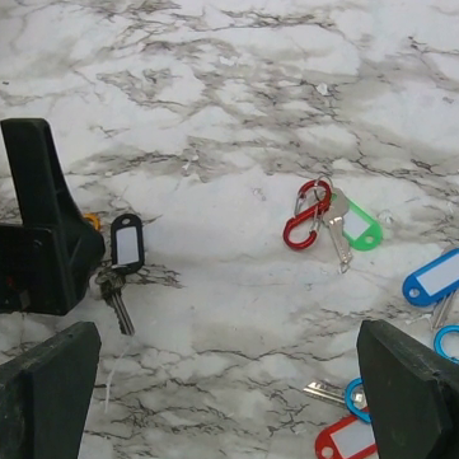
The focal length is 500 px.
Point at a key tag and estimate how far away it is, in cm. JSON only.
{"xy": [439, 279], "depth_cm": 29.0}
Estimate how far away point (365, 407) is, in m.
0.269
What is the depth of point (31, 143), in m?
0.236
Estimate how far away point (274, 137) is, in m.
0.363
